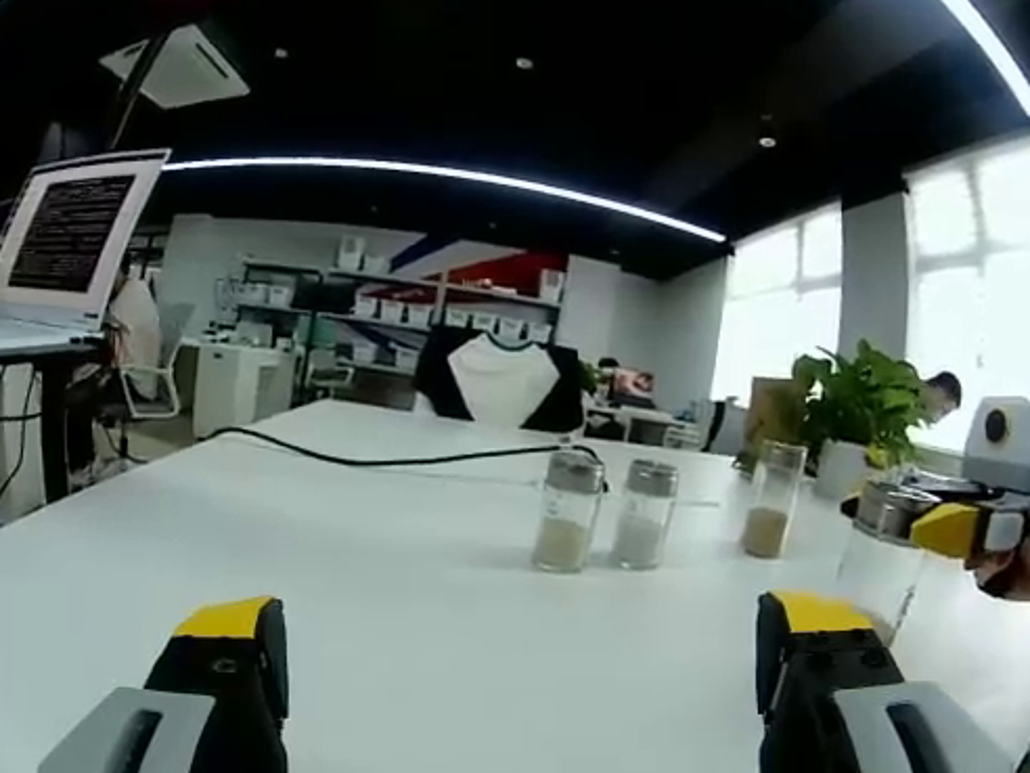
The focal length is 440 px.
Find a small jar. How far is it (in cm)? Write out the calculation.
Location: (574, 484)
Edges: (557, 571), (580, 453)
Size in the image = √((580 - 557)² + (571 - 453)²) = 120 px
Actual size ≈ 9.4 cm
Distance = focal length × actual size / size in the image = 440 × 9.4 / 120 = 34.5 cm
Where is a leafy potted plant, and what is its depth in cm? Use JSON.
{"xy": [861, 403], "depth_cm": 75.7}
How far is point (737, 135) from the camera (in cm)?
230.5
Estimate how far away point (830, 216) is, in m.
2.538
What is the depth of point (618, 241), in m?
5.039
